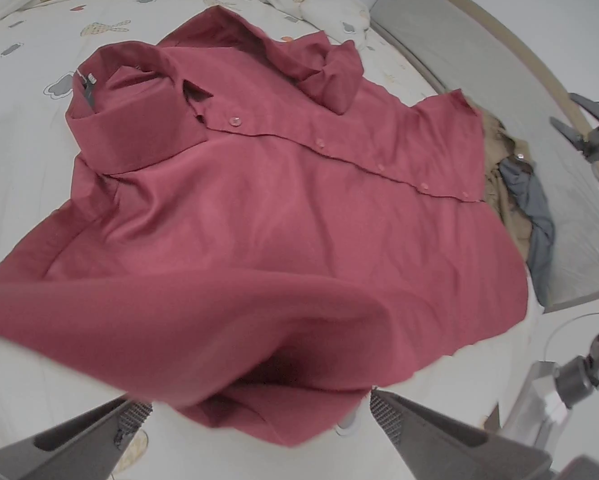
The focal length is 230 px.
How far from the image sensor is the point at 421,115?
43.9 cm

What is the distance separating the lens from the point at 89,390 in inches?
3.13

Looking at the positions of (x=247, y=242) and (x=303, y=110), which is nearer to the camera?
(x=247, y=242)

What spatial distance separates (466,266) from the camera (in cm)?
29.1

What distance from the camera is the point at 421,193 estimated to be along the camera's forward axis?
313 mm

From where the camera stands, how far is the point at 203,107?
0.194 metres

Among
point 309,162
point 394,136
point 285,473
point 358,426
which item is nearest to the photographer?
point 285,473

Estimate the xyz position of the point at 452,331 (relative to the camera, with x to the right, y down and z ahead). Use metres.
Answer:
(0.161, 0.086, 0.210)

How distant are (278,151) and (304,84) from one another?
0.129 meters

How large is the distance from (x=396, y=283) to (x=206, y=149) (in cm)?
20.2

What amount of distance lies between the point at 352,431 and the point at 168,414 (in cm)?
13.4

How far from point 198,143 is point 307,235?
0.113 m

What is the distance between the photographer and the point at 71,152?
0.131 meters

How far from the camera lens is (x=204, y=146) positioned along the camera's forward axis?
0.175 m

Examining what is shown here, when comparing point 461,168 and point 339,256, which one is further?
point 461,168

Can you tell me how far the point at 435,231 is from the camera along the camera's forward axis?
292mm

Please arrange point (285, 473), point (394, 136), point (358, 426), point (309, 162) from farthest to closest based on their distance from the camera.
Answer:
1. point (394, 136)
2. point (309, 162)
3. point (358, 426)
4. point (285, 473)

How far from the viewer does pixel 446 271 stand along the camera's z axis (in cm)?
26.1

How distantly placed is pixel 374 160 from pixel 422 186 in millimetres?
90

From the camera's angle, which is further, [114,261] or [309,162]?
[309,162]

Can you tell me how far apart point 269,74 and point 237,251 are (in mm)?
247

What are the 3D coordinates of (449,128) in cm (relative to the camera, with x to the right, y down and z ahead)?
(31.4, -23.7, 43.7)

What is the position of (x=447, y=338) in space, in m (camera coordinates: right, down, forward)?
(0.150, 0.090, 0.202)
